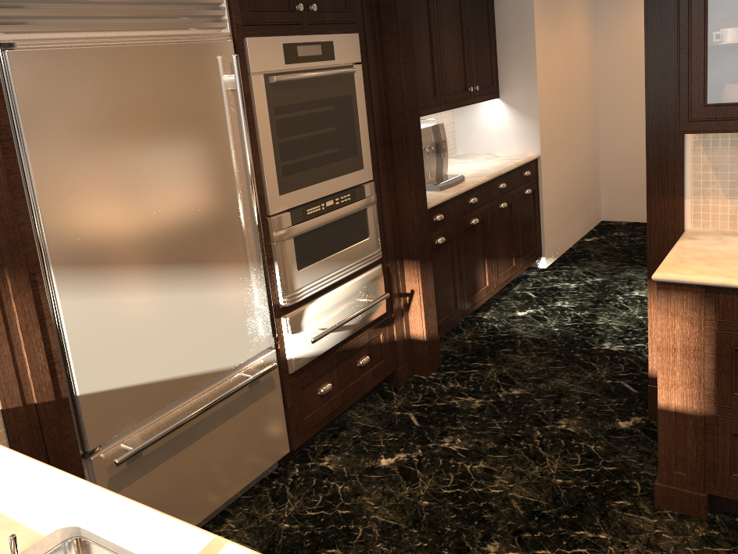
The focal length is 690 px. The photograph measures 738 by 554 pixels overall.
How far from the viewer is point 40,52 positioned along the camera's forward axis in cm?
194

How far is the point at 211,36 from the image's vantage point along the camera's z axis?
248 cm

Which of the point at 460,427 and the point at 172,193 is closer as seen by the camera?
the point at 172,193

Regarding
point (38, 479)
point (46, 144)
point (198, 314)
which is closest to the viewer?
point (38, 479)

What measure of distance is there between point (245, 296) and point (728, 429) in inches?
71.0

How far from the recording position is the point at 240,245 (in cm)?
268

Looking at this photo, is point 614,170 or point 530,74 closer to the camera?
point 530,74

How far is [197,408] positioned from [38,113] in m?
1.17

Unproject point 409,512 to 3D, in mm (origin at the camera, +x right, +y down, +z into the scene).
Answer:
(156, 903, 2756)

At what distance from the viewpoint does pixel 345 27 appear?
3.10 metres

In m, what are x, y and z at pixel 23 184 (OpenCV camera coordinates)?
(-0.99, -0.27, 1.97)

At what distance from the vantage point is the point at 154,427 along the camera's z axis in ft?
7.97

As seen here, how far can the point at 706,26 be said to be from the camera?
7.55 feet

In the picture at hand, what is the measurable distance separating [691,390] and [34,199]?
221cm

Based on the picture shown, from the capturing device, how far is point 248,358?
279 centimetres

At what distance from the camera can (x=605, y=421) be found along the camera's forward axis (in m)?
3.22

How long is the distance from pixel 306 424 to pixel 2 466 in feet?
5.43

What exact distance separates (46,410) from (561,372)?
257 centimetres

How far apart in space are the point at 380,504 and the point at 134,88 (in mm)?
1812

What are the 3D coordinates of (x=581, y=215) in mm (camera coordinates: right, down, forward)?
(1879, -543, 6055)

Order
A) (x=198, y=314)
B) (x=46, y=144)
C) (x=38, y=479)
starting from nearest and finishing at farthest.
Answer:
(x=38, y=479) < (x=46, y=144) < (x=198, y=314)

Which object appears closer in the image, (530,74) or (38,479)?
(38,479)

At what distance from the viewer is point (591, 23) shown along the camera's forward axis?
5927mm
